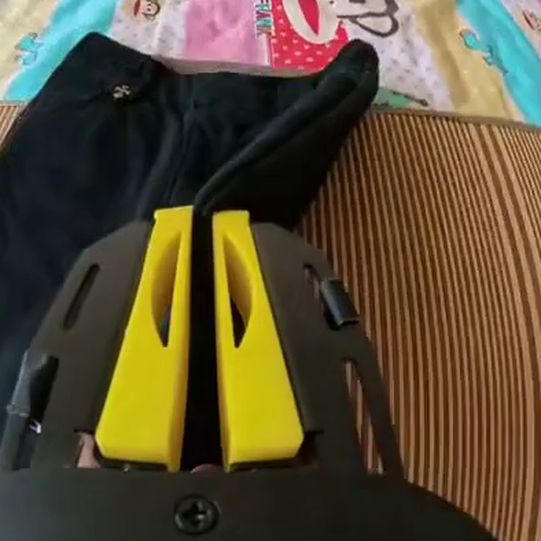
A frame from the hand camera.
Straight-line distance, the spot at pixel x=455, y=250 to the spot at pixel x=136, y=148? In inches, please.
roughly 12 in
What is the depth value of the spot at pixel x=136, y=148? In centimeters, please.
Its depth is about 31 cm.
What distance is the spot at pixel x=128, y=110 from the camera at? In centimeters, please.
It's 33 cm away.
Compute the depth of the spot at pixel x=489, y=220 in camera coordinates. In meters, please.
I'd estimate 0.34 m.
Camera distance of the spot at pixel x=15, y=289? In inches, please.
Roughly 10 in from the viewpoint.
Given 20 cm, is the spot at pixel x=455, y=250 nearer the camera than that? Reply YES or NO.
NO
